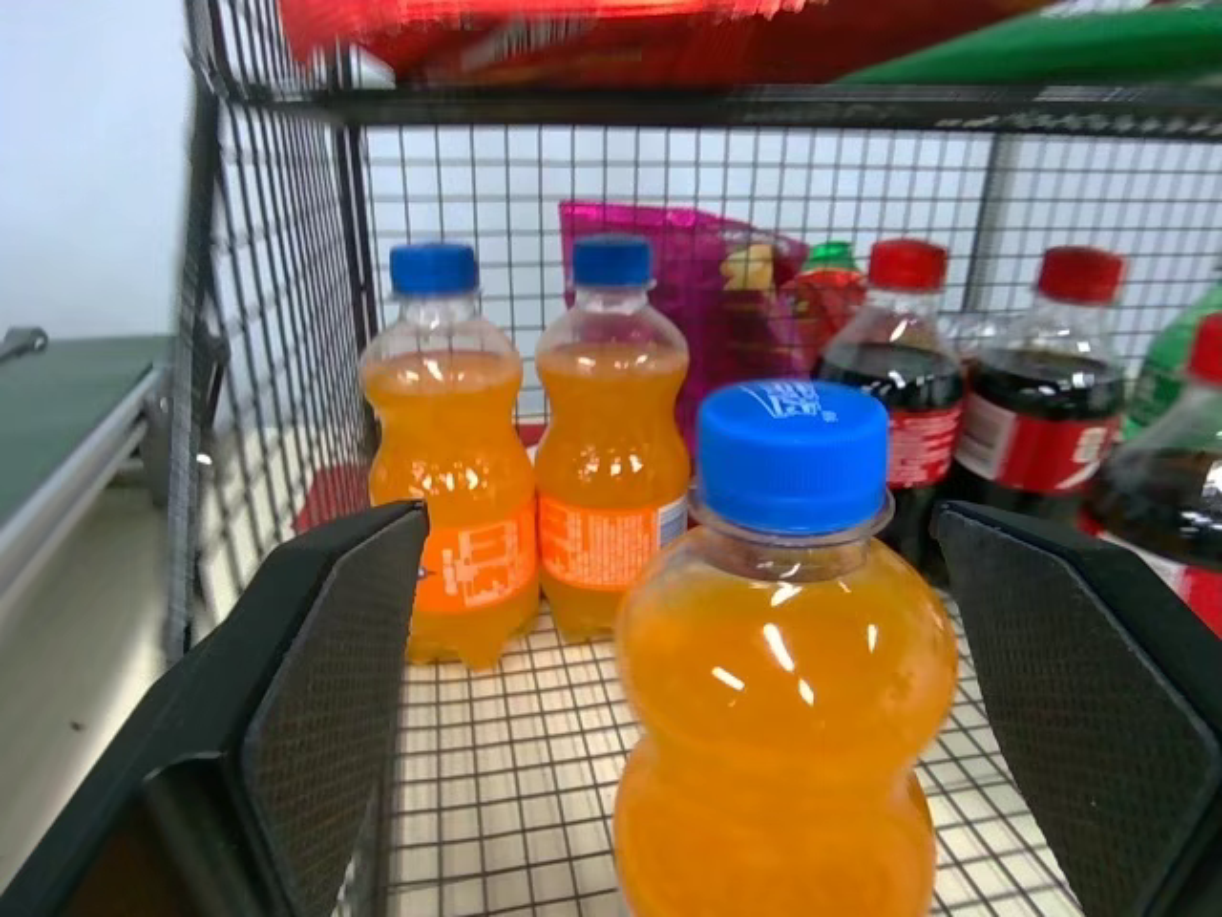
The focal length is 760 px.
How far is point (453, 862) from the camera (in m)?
0.219
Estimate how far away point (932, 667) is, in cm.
11.7
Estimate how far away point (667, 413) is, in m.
0.285
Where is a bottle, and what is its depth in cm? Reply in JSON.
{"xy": [781, 650], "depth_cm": 11.3}
